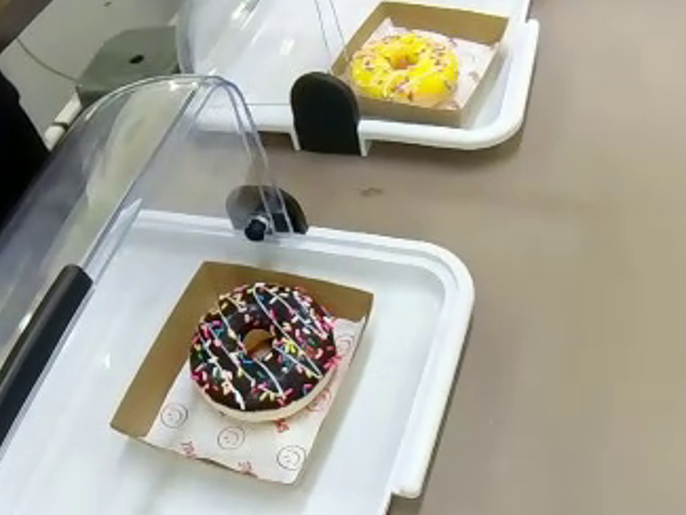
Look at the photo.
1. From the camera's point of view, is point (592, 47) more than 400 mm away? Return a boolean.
True
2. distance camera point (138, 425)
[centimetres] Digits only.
47.3
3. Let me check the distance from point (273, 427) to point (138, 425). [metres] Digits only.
0.089
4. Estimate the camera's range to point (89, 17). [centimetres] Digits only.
253.1
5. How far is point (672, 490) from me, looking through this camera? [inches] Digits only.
16.3
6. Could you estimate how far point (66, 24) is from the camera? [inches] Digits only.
100.2
